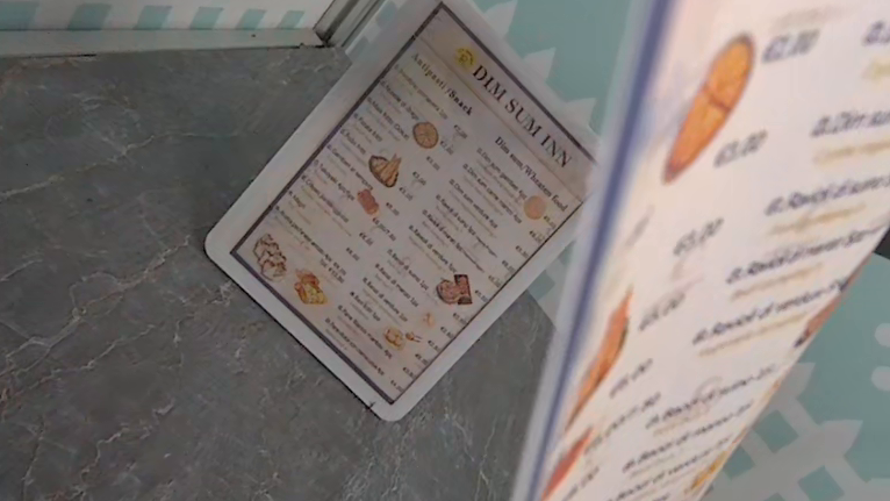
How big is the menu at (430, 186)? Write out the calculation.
Real span ≈ 20.6 cm
Edge pixels: (294, 330), (527, 85)
Apparent span = √((527 − 294)² + (330 − 85)²) = 338 px
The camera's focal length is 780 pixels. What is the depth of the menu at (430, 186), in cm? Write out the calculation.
Depth = focal length × real span / apparent span = 780 × 20.6 / 338 = 47.5 cm
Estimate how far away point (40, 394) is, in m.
0.365
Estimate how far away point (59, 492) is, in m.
0.343
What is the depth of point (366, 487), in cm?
46.6
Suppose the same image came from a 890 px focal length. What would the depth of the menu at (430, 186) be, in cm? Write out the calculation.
Depth = focal length × real span / apparent span = 890 × 20.6 / 338 = 54.2 cm
